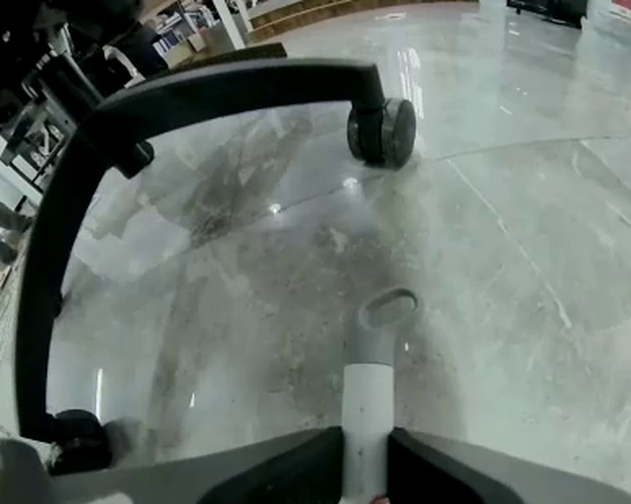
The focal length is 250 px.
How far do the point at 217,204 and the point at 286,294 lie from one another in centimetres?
18.6

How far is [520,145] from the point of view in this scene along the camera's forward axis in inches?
8.27

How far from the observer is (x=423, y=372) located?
12.7 centimetres

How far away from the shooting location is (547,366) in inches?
3.79

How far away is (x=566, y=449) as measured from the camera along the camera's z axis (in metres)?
0.063

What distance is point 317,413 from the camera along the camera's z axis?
0.137m

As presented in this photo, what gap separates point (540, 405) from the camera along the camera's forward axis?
8.6 centimetres

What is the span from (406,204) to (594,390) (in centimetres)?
20.1

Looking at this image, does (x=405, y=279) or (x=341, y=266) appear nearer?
(x=405, y=279)

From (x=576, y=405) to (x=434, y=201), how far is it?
18.8cm

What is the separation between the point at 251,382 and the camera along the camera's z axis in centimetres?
16.8

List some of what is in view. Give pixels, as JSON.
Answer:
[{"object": "caster", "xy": [382, 131]}]

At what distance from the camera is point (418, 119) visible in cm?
28.9

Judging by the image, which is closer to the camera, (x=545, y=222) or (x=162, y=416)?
(x=545, y=222)

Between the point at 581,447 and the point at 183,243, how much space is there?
415mm

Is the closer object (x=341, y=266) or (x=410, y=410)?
(x=410, y=410)

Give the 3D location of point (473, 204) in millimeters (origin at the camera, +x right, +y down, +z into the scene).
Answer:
(130, -46, 185)

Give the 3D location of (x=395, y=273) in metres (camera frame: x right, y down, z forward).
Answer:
(0.058, 0.014, 0.175)
